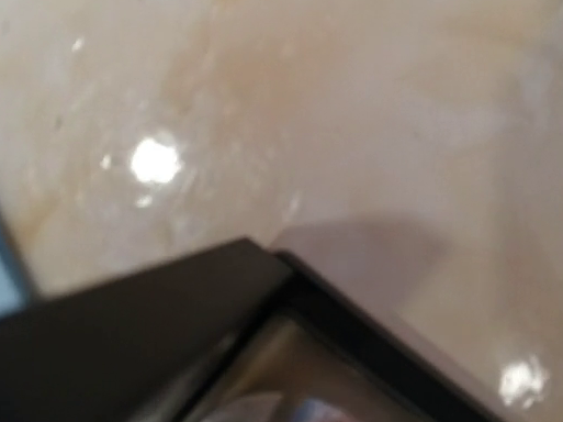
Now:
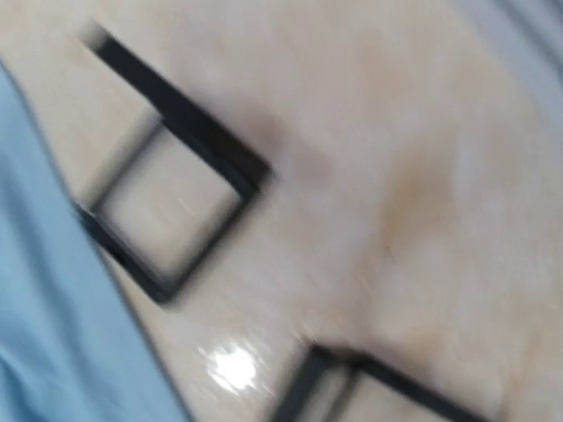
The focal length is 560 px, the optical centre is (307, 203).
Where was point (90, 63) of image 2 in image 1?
out of view
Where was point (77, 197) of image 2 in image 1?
out of view
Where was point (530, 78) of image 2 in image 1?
out of view
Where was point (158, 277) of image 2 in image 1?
out of view
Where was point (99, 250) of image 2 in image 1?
out of view
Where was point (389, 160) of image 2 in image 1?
out of view
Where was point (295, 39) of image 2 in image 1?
out of view
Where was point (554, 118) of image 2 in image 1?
out of view
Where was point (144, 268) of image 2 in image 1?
out of view
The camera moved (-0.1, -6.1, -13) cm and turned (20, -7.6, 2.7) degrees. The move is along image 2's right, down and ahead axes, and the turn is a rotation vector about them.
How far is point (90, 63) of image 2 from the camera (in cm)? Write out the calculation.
In image 1: out of view, so can't triangulate
Depth by eye ≈ 30.4 cm
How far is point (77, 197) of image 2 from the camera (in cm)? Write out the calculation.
In image 1: out of view, so can't triangulate
Depth by eye ≈ 28.2 cm
